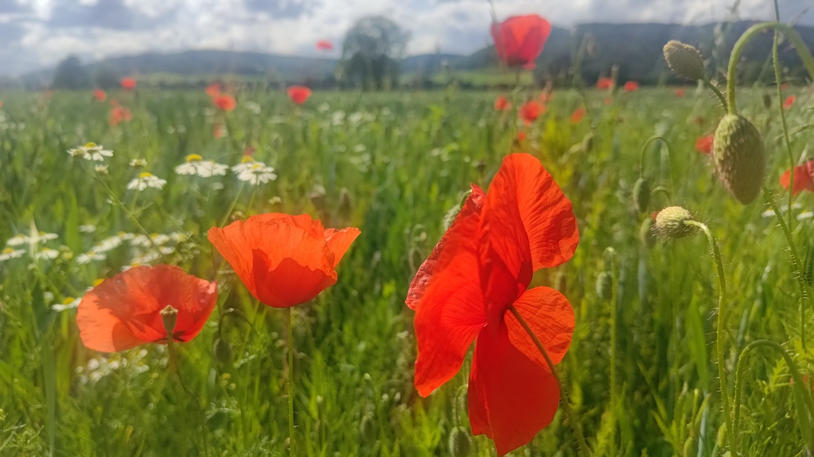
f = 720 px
Where along the depth axis is the poppy petal near (508, 392), counting from the camera? Tell me briefly.
Answer: I'd say 219 millimeters.
What's the range from the camera to pixel (507, 365)? Tell me briefly.
Answer: Approximately 223 millimeters.
camera to pixel (468, 303) distance pls
Tell me briefly.
Answer: Maybe 212 millimeters.
How far is the poppy petal near (508, 392) away from pixel (544, 247)? Tell me briefly.
Answer: About 50 millimeters apart.
